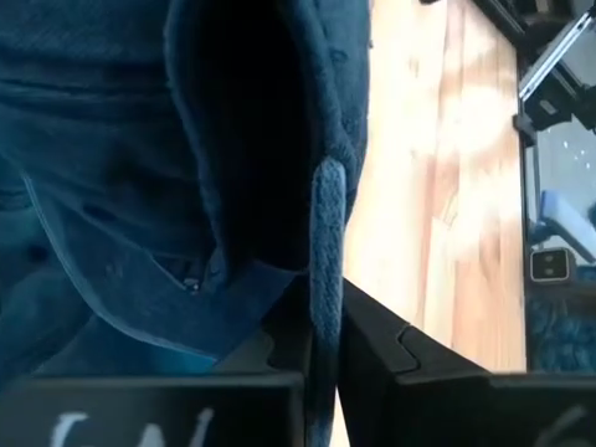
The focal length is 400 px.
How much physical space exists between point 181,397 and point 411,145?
461mm

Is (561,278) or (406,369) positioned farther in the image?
(561,278)

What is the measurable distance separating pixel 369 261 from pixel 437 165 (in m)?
0.18

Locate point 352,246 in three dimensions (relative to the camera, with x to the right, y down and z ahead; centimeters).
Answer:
(4.9, 2.1, 36.8)

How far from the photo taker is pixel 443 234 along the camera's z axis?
1.504 feet

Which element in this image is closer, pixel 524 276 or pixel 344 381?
pixel 344 381

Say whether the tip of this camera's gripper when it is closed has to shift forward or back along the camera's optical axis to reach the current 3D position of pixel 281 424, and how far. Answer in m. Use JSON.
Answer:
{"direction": "back", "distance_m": 0.074}

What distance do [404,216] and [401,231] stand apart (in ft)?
0.06

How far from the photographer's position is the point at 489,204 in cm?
53.8

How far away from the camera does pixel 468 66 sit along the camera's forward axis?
60.1 cm

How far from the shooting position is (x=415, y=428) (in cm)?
5.1

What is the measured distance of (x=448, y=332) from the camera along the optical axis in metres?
0.42

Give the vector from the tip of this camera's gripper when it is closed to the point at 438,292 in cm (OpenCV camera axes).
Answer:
(14.2, 5.2, 31.7)

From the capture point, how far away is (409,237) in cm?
41.9

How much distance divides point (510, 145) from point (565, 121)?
13.36 inches

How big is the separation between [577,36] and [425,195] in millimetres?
467

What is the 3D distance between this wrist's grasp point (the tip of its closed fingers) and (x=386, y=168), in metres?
0.34

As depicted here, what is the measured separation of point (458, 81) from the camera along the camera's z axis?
0.57 metres

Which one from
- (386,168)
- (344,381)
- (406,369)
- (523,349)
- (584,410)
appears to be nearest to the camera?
(584,410)

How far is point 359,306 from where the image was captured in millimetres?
84

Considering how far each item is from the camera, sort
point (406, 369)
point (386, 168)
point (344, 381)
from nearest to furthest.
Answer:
point (406, 369) → point (344, 381) → point (386, 168)

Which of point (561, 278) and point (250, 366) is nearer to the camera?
point (250, 366)

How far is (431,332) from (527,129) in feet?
1.41

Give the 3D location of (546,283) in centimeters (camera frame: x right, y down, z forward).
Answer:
(31.8, 7.7, 51.9)

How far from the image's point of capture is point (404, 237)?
0.41m

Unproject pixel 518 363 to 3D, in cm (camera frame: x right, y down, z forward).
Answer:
(26.6, 16.9, 48.8)

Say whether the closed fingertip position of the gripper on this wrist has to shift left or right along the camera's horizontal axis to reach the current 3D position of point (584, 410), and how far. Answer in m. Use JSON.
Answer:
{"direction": "right", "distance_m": 0.019}
